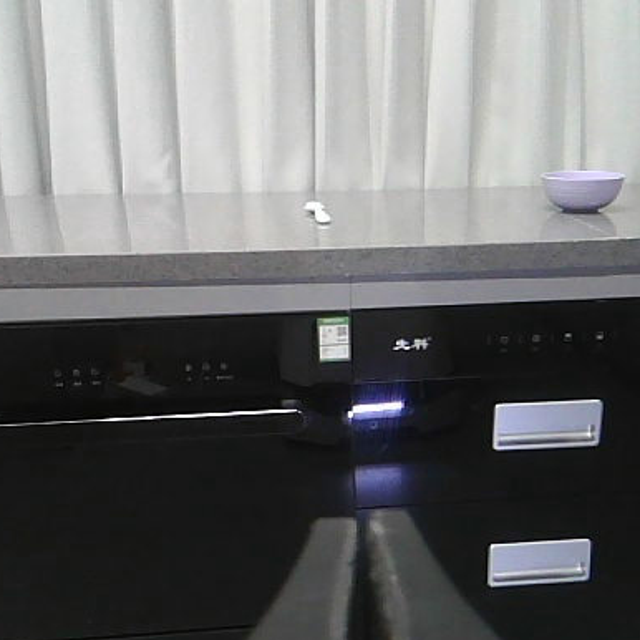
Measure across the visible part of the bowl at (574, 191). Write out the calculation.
Real size ≈ 11.6 cm
Edges: (544, 191), (619, 191)
Size in the image = 619 - 544 = 75 px
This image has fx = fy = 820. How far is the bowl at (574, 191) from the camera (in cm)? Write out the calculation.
Depth = focal length × real size / size in the image = 820 × 11.6 / 75 = 126.8 cm
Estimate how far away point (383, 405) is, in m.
1.19
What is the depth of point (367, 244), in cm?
112.6
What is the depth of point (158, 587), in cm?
124.2
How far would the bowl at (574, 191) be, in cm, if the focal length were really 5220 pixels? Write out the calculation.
Depth = focal length × real size / size in the image = 5220 × 11.6 / 75 = 807.4 cm
